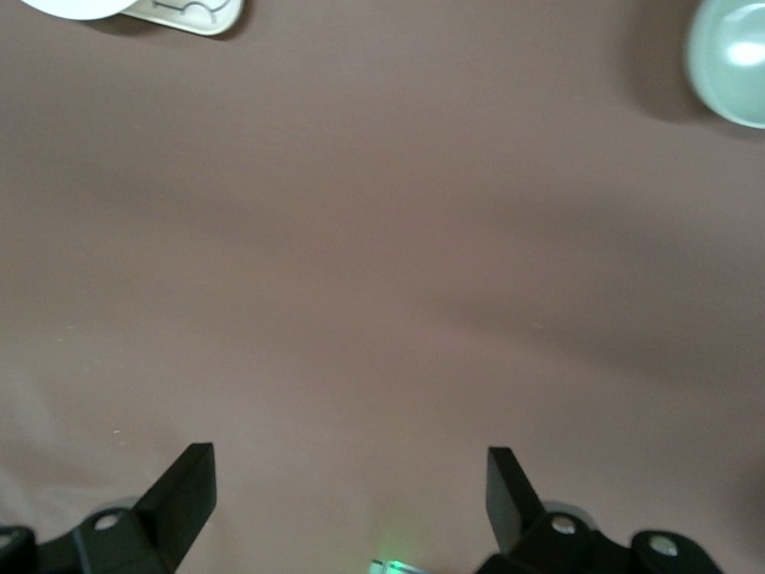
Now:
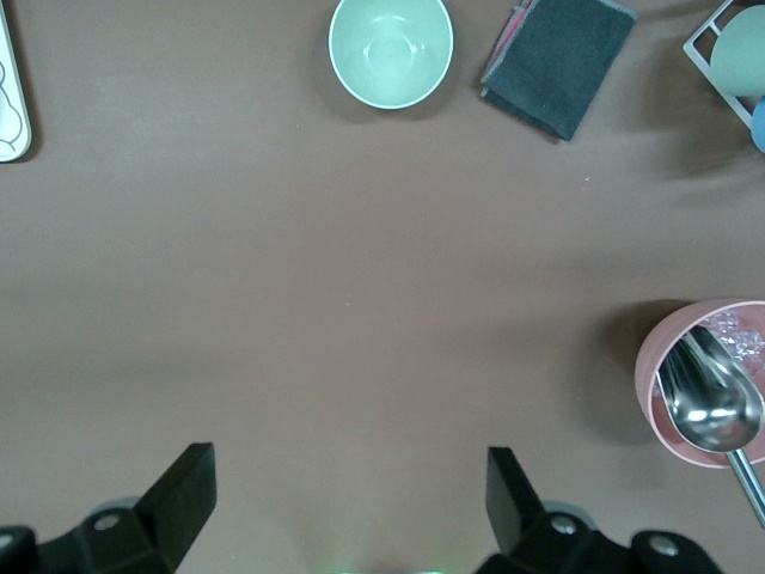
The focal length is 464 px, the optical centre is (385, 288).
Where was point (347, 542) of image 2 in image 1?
[427, 542]
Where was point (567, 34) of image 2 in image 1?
out of view
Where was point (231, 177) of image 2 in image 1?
[466, 135]
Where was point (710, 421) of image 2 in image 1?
out of view
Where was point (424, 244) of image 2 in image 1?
[665, 291]
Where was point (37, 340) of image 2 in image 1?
[176, 247]
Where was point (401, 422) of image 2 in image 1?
[538, 460]
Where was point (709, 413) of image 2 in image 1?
out of view
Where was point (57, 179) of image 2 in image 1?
[253, 72]
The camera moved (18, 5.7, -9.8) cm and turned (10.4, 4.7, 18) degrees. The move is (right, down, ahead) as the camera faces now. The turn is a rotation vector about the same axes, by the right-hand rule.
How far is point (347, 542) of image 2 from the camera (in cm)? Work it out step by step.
In image 1: (427, 542)
Lens distortion: small
With the camera's turn undone = (427, 542) rotated by (-10.4, -4.7, -18) degrees = (491, 636)
Parallax in x = 491 - 347 = 144 px
Pixels from centre = 491 - 385 = 106 px
Depth = (focal length · move right - pixels from centre · move ahead) / parallax = (464 · 18 - 106 · (-9.8)) / 144 = (8352 - (-1038.8)) / 144 = 9390.8 / 144 = 65.2 cm
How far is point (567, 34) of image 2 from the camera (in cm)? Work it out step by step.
In image 1: out of view, so can't triangulate
Estimated depth ≈ 47.7 cm
